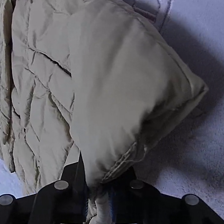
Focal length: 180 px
Prompt: What's the length of the vector from pixel x=30, y=127 to pixel x=62, y=81, in cm? Answer in a sentence.
Response: They're about 15 centimeters apart.

Prompt: Find which of pixel x=62, y=81 and pixel x=203, y=146 lies farther from the camera. Tell me briefly.
Response: Looks like pixel x=62, y=81.

Prompt: How far back from the lens is pixel x=151, y=188, in cm? Tell me briefly.
Response: Roughly 8 centimeters.

Prompt: What is the direct line distance between pixel x=203, y=146 and pixel x=175, y=64, in cm? Tell me briefly.
Response: ~5 centimeters

Prompt: From where this photo was taken, how far away is pixel x=211, y=162, in cm? Tell me briefly.
Response: Looks like 9 centimeters.

Prompt: What's the depth to pixel x=30, y=127, in cm? Tell me briefly.
Response: Approximately 28 centimeters.

